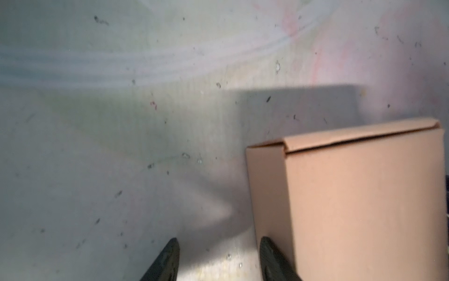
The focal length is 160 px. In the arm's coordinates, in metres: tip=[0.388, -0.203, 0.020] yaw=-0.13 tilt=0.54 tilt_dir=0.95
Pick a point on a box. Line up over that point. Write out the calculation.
Box: pixel (364, 206)
Where the gripper would land: (212, 235)
Offset right in the image ≈ 0.074 m
Offset up in the image ≈ 0.024 m
Image right, in the arm's axes = (cos(yaw), sin(yaw)) = (cos(-0.13), sin(-0.13)) = (0.992, -0.130)
Image up, in the arm's axes = (-sin(yaw), cos(yaw)) = (0.130, 0.992)
Move = offset right * image right + offset up * image up = 0.074 * (0.992, -0.130) + 0.024 * (0.130, 0.992) = (0.077, 0.014) m
New position = tip + move = (0.388, -0.203) + (0.077, 0.014) = (0.465, -0.189) m
Distance to move = sqrt(0.077^2 + 0.014^2) = 0.078 m
Lined up already (within 0.02 m)? 0.078 >= 0.02, so no
